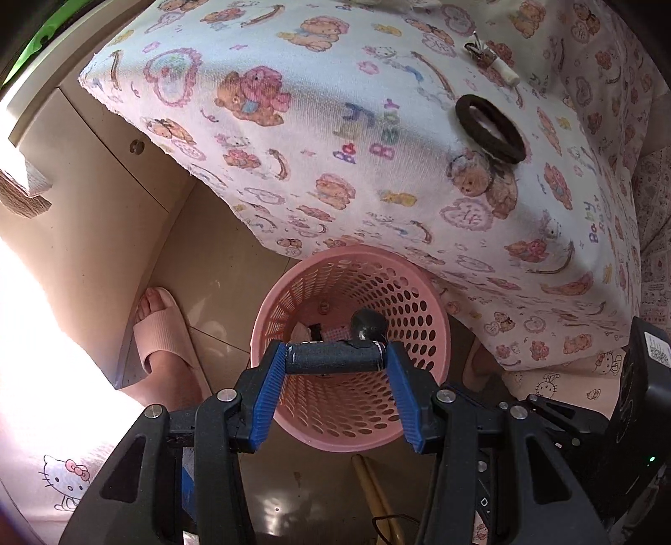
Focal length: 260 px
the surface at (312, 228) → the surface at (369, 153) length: 18 cm.
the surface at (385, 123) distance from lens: 8 cm.
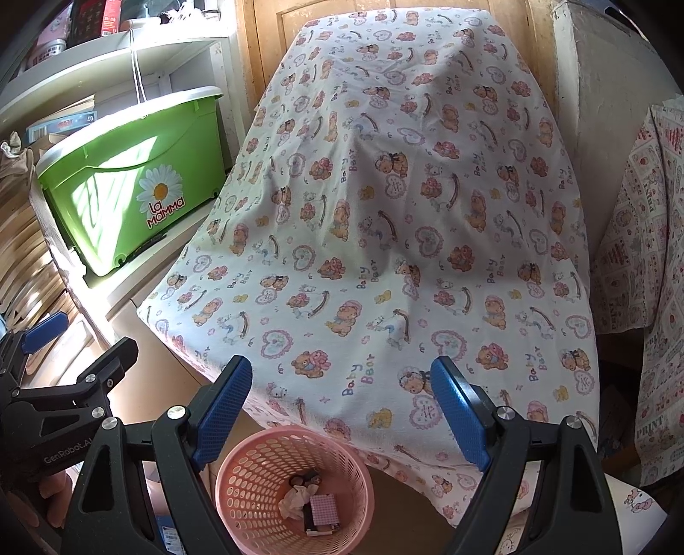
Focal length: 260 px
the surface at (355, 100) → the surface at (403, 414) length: 36 cm.
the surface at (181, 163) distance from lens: 44 cm.
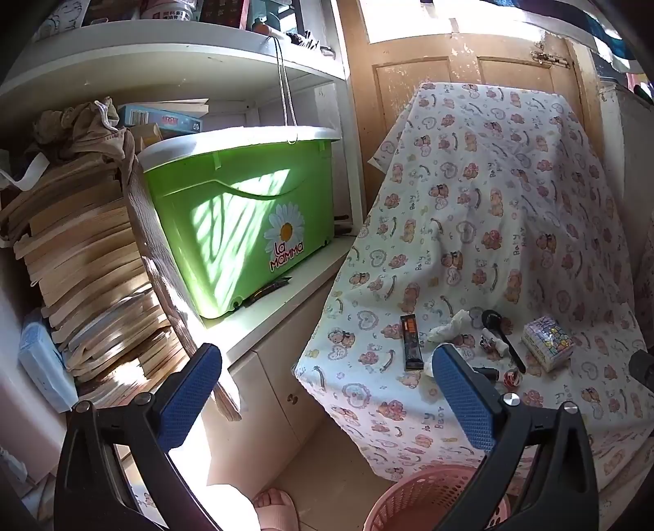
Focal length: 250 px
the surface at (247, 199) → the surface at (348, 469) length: 64 cm.
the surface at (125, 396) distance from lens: 21 cm.
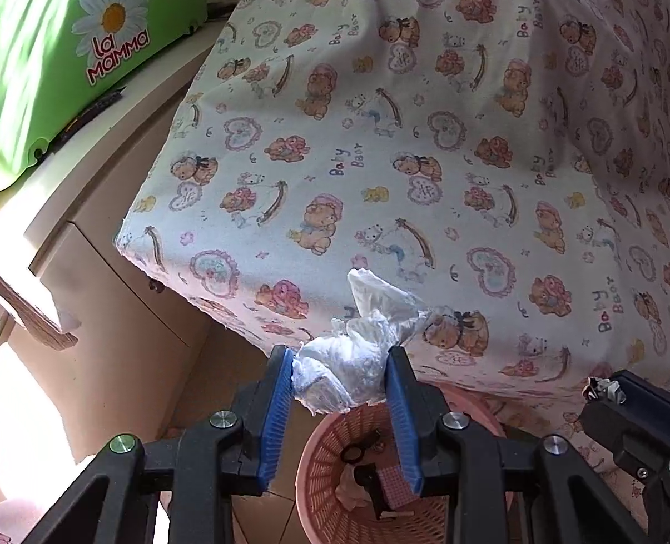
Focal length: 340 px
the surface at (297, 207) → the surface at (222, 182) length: 6 cm.
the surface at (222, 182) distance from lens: 23 cm.
